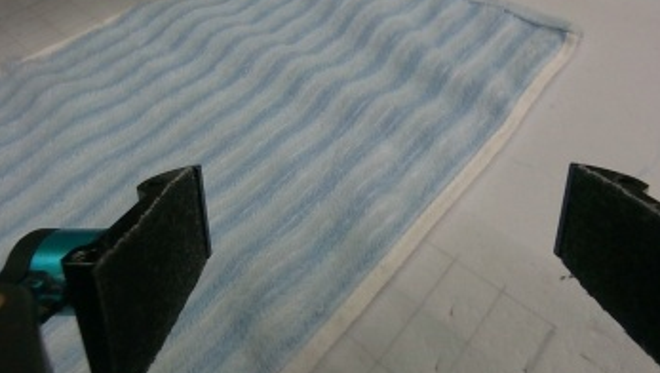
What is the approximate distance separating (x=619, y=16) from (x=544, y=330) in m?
0.209

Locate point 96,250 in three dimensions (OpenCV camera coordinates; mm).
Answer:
(-36, 10, 65)

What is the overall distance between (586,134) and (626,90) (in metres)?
0.041

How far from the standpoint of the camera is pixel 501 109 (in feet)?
0.667

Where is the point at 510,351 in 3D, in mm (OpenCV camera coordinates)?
(60, 55, 138)

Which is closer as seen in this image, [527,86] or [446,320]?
[446,320]

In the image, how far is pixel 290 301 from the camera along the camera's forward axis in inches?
6.08

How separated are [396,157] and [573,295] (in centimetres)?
8.9

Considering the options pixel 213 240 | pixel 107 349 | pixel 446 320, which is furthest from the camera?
pixel 213 240

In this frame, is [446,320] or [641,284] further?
[446,320]

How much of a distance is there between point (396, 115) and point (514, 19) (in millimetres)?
111

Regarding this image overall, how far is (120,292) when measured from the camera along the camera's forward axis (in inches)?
2.64

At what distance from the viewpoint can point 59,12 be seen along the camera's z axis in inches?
11.73

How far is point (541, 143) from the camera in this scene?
188 mm

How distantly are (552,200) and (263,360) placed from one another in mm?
129

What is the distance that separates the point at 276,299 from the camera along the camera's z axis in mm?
155

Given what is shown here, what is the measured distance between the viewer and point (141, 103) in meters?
0.229

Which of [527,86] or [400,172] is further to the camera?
[527,86]

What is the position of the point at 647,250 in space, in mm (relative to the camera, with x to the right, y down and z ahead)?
(56, 11, 72)

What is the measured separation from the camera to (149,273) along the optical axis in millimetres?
75

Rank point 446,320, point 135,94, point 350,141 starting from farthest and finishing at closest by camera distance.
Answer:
1. point 135,94
2. point 350,141
3. point 446,320

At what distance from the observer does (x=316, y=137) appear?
0.202 metres

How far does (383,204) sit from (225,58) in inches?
5.51
